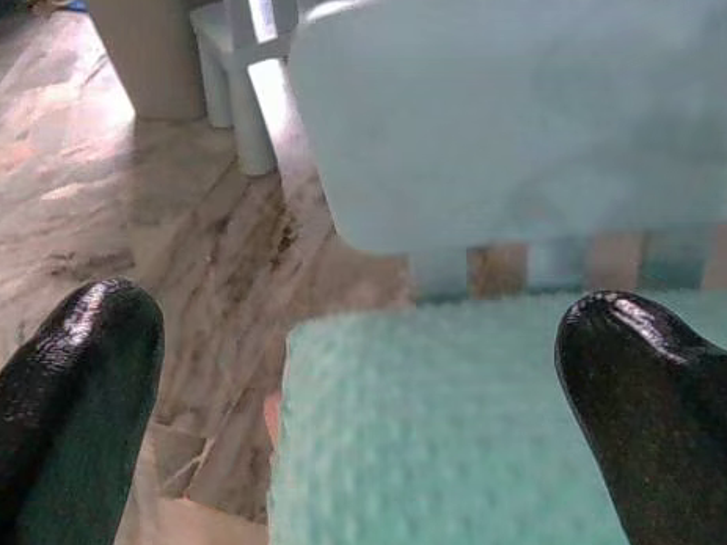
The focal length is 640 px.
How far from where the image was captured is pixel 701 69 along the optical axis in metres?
0.442

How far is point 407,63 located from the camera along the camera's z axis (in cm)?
43.6

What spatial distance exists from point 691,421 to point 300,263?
1.159 metres

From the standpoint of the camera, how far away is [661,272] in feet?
1.760

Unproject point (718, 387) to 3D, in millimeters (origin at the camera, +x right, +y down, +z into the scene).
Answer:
(39, 13, 73)

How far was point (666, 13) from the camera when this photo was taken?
424 millimetres

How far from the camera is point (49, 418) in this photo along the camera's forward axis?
0.216 feet

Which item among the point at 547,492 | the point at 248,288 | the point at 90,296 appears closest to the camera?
the point at 90,296

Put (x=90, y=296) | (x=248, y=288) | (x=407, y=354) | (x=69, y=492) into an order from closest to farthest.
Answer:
(x=69, y=492), (x=90, y=296), (x=407, y=354), (x=248, y=288)

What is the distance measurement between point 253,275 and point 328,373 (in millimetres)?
782

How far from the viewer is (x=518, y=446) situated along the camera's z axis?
375mm

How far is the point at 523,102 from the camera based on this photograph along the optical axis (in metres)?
0.452

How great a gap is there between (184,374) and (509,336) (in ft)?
2.443

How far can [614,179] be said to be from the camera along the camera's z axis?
0.485 metres

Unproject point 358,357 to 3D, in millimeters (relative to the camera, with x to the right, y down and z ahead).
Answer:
(-3, 59, 453)

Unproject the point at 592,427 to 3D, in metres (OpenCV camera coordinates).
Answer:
(0.034, 0.023, 0.098)

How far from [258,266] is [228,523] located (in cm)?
50.3

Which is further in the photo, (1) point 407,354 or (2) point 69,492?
(1) point 407,354

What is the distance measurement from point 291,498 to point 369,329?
13.6 centimetres

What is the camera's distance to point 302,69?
0.436 meters

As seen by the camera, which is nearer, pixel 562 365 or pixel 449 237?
pixel 562 365

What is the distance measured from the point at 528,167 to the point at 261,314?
74.0 centimetres
